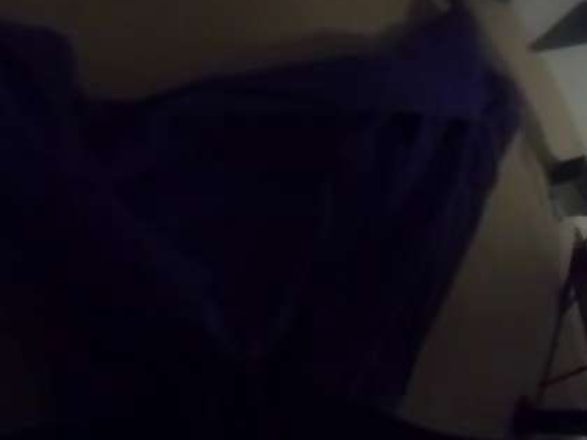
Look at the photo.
[INFO] pixel [390, 172] depth estimate: 34 cm.
[INFO] the t-shirt located at [269, 208] depth estimate: 26 cm.
[INFO] pixel [505, 363] depth estimate: 45 cm.
[INFO] pixel [415, 380] depth estimate: 35 cm.
[INFO] pixel [281, 87] depth estimate: 28 cm.
[INFO] pixel [489, 37] depth estimate: 61 cm.
[INFO] pixel [470, 71] camera distance: 46 cm.
[INFO] range to pixel [417, 48]: 42 cm.
